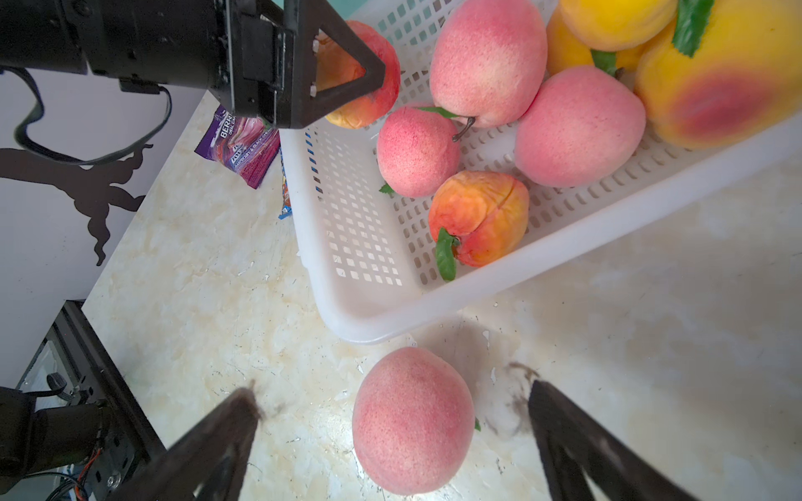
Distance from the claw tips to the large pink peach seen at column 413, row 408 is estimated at eight centimetres.
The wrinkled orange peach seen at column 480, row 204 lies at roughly nineteen centimetres from the camera.
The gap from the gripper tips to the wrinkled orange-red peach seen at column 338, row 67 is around twenty centimetres.
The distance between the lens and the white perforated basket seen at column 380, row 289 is twenty-two centimetres.
